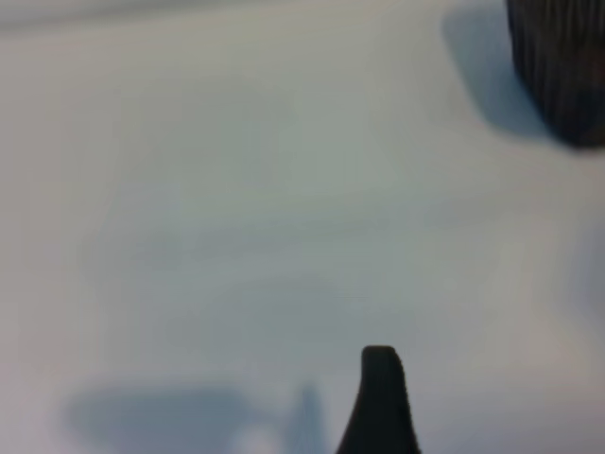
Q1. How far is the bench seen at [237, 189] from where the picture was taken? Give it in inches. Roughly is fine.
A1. 17

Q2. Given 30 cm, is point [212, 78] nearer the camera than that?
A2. no

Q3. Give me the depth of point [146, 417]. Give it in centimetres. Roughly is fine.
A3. 32

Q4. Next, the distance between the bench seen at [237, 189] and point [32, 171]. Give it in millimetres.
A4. 190

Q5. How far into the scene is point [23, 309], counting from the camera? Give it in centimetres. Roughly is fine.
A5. 37

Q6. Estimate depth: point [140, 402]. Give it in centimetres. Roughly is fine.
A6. 32

